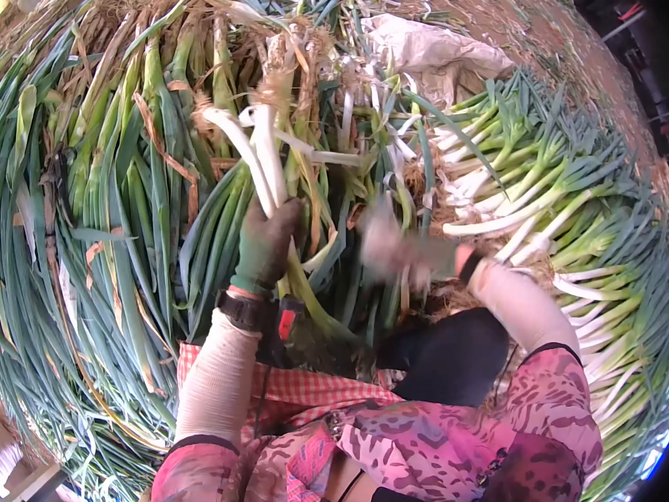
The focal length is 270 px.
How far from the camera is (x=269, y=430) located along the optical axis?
0.340 meters

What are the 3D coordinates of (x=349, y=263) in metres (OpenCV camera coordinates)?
(0.033, 0.028, 0.610)

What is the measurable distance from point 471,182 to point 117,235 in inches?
31.96

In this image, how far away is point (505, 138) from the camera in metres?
0.679

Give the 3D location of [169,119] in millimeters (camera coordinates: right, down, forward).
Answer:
(-246, -203, 326)

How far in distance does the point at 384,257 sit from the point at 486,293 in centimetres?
19.7

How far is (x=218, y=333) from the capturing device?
0.916 feet

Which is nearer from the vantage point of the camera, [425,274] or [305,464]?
[305,464]

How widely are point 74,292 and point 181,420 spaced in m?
0.321

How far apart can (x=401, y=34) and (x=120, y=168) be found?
99.7 cm

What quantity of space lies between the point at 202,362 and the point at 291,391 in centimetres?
15.0

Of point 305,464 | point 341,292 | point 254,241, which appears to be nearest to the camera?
point 305,464

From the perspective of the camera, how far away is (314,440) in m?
0.207

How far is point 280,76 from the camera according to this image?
0.430m

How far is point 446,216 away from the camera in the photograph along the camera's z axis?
648mm

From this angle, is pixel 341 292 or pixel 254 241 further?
pixel 341 292

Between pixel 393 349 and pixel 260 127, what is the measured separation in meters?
0.613

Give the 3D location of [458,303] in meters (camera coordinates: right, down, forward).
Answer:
(0.302, 0.125, 0.603)

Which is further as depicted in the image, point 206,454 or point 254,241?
point 254,241

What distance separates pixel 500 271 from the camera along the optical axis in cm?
34.7

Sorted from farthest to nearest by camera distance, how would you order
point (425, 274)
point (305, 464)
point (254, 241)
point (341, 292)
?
point (341, 292) > point (425, 274) > point (254, 241) > point (305, 464)

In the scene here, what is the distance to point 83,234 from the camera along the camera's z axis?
0.988 ft

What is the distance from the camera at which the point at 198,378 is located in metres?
0.260
